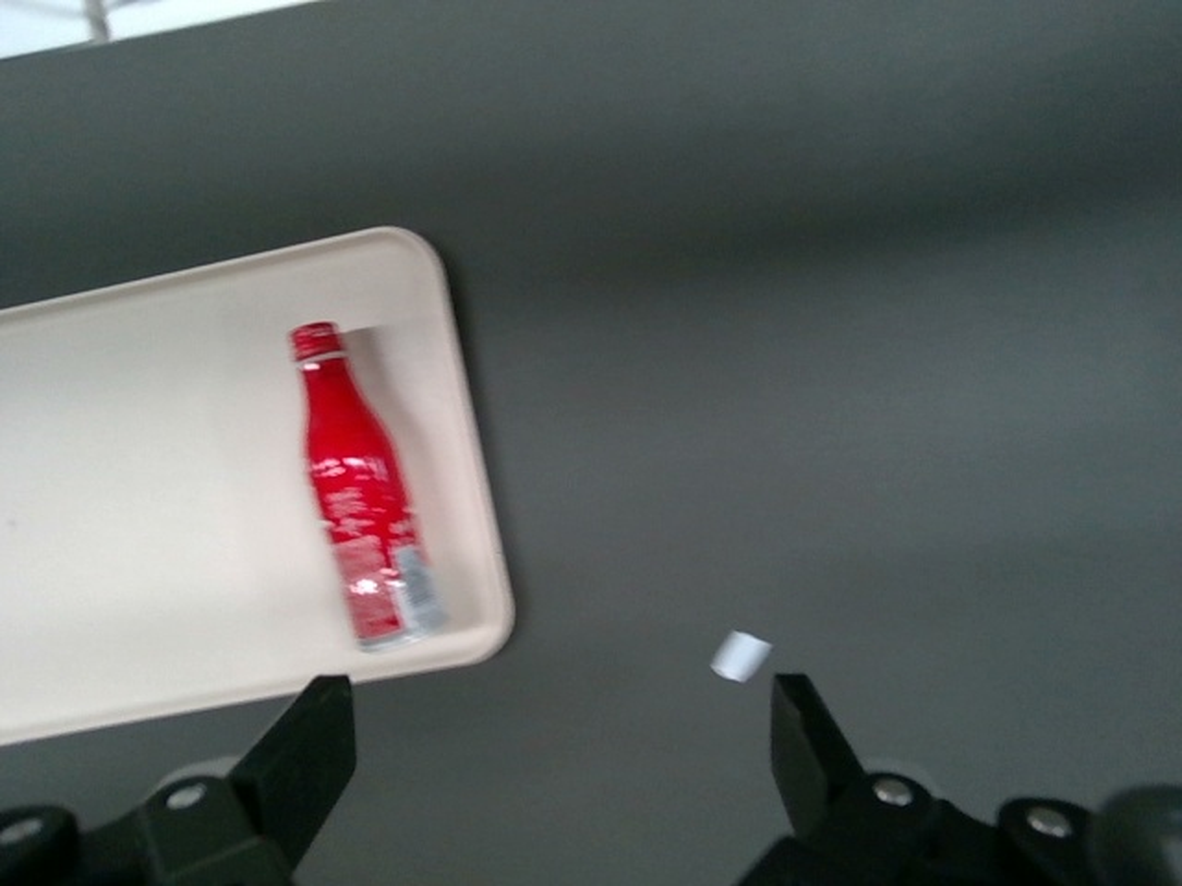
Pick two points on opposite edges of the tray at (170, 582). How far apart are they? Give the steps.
Physical size ≈ 27.1 cm
Edges: (187, 272), (260, 696)
Size in the image = √((260 - 187)² + (696 - 272)²) = 430 px
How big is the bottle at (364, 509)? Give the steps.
Physical size ≈ 18.6 cm
Edges: (309, 326), (405, 642)
Size in the image = √((405 - 309)² + (642 - 326)²) = 330 px
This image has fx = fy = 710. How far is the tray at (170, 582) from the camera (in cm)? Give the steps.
Depth = focal length × physical size / size in the image = 710 × 27.1 / 430 = 44.7 cm
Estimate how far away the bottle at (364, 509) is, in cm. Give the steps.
Depth = focal length × physical size / size in the image = 710 × 18.6 / 330 = 40.0 cm
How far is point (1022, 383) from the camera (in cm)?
42.2
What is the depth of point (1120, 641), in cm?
42.6
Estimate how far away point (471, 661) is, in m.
0.441
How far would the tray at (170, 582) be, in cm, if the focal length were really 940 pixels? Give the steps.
Depth = focal length × physical size / size in the image = 940 × 27.1 / 430 = 59.2 cm
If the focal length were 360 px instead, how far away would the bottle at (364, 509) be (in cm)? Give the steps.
Depth = focal length × physical size / size in the image = 360 × 18.6 / 330 = 20.3 cm
